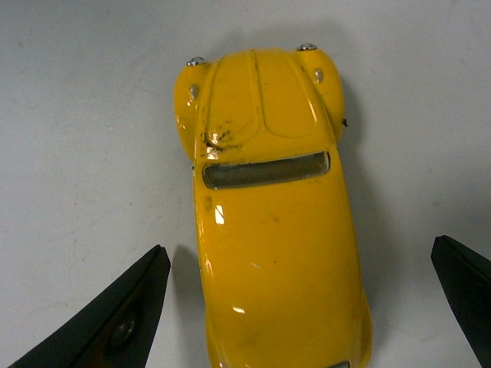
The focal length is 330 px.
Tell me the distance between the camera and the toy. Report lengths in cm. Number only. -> 8.1
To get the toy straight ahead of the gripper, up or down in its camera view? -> up
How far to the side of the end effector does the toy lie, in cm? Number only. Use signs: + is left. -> +0.5
